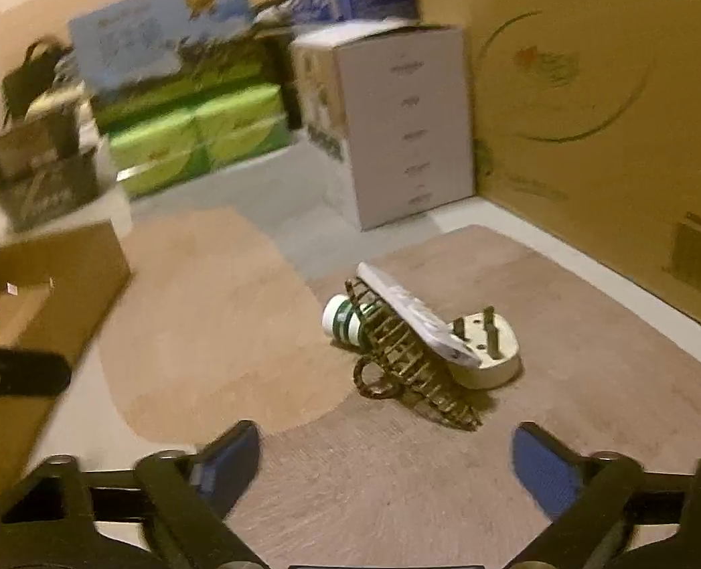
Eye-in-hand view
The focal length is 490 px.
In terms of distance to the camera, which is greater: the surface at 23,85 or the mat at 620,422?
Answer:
the surface at 23,85
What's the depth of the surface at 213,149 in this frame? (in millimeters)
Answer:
about 698 mm
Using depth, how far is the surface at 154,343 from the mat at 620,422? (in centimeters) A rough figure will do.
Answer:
about 35 cm
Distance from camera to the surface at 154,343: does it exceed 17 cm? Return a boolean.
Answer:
true
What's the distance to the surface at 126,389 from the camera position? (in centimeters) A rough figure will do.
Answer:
about 35 cm
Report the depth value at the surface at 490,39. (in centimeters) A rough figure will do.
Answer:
about 40 cm
